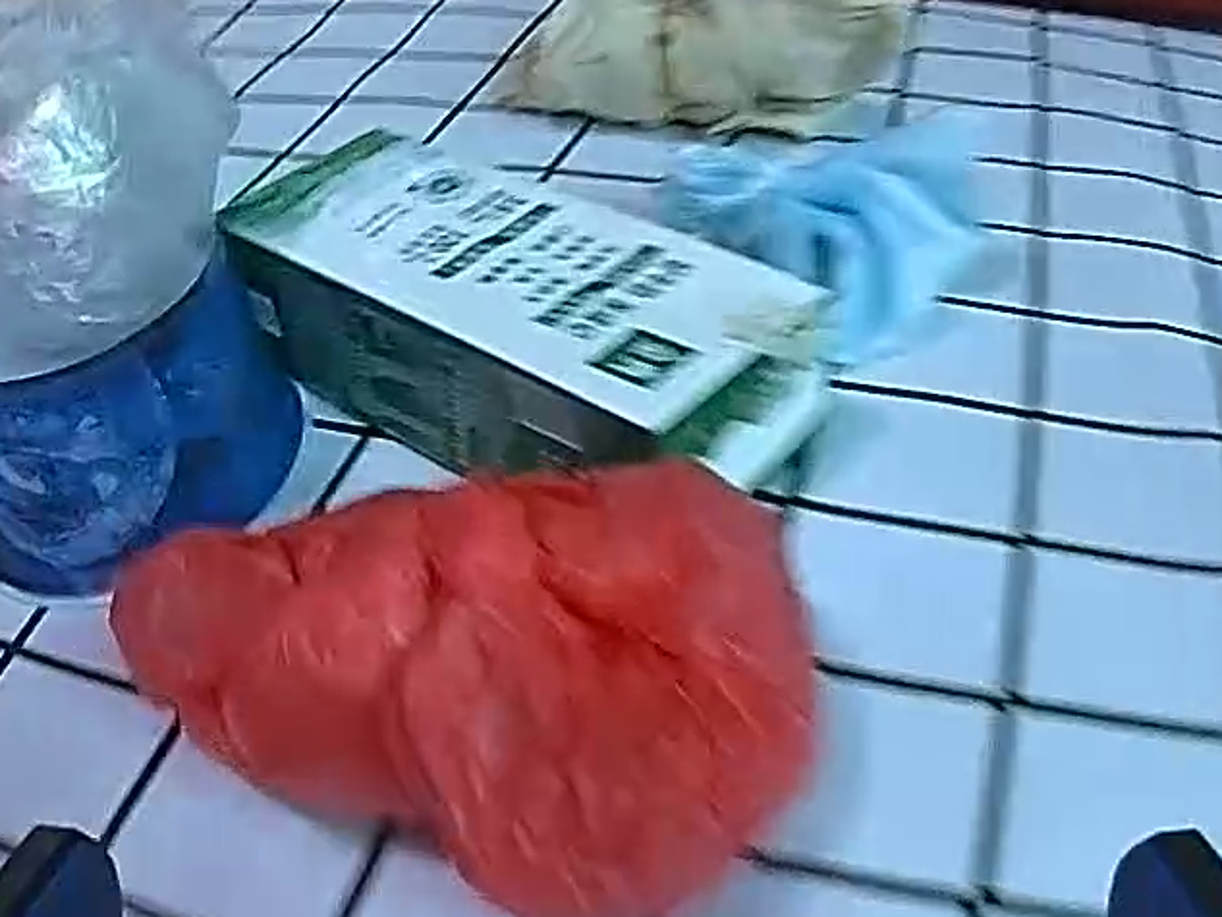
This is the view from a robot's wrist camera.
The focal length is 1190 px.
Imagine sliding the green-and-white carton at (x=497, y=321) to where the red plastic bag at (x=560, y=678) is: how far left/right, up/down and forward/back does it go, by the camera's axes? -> Right by 1.4 cm; down by 5.5 cm; back by 6.3 cm.
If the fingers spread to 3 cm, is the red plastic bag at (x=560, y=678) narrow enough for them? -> No.
